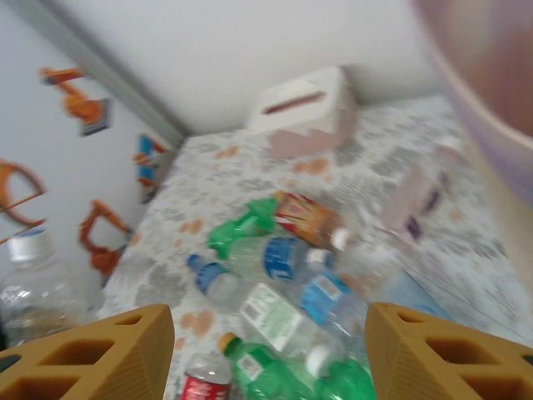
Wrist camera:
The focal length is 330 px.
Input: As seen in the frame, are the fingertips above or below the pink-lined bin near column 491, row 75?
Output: The fingertips appear below the pink-lined bin near column 491, row 75 in the frame.
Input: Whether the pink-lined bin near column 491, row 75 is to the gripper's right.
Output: yes
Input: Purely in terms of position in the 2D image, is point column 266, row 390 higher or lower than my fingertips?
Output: Point column 266, row 390 is lower in the 2D image.
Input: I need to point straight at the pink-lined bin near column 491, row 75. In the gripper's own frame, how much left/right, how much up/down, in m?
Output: The gripper should go 0.169 metres to the right and 0.047 metres up.
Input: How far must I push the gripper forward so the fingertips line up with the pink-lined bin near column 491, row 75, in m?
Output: About 0.193 metres along the axis.
